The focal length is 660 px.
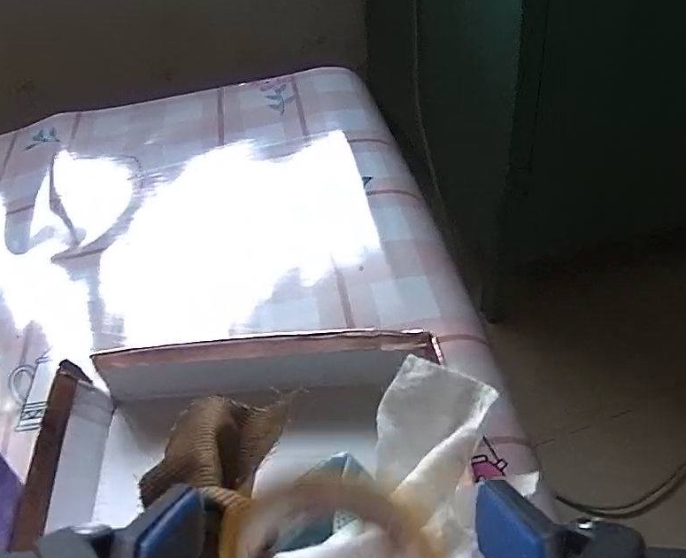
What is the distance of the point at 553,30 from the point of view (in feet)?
2.025

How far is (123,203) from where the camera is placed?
0.453 m

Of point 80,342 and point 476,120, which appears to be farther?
point 476,120

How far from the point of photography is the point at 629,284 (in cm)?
94.6

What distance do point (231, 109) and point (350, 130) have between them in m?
0.110

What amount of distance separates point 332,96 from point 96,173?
0.200 metres

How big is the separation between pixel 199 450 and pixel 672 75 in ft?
2.292

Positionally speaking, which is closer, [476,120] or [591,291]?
[476,120]

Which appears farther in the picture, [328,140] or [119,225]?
[328,140]

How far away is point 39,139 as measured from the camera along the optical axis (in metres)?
0.531

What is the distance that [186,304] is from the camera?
14.88 inches

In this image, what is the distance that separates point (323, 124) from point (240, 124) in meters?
0.068

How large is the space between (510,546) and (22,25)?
1.157 meters

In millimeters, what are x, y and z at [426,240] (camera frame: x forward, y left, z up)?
(401, -51, 24)

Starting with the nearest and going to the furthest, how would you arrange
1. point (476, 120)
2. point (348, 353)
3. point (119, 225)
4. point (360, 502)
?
1. point (360, 502)
2. point (348, 353)
3. point (119, 225)
4. point (476, 120)

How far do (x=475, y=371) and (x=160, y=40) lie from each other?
38.55 inches

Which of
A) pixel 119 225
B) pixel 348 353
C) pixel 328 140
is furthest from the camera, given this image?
pixel 328 140

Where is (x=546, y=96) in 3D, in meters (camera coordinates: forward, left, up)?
(0.670, -0.218, 0.200)

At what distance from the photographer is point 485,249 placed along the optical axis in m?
0.853

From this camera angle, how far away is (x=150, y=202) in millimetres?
451

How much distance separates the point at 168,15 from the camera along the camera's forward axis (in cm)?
106.0

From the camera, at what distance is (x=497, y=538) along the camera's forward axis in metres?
0.110

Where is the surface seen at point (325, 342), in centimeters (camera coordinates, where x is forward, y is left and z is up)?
(31.1, 0.8, -3.0)
